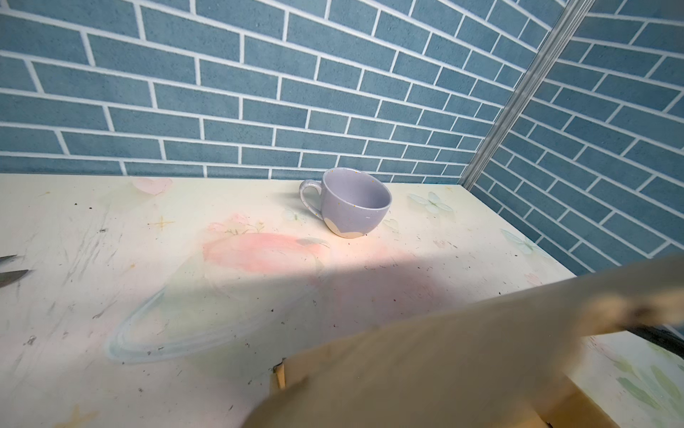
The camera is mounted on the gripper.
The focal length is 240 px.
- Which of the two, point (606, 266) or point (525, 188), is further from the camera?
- Point (525, 188).
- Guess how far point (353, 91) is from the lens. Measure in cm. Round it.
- Close to 48 cm.
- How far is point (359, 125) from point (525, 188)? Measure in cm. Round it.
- Just about 52 cm.
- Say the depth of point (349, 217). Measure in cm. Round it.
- It's 36 cm away.
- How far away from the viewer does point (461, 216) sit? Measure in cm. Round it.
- It's 59 cm away.
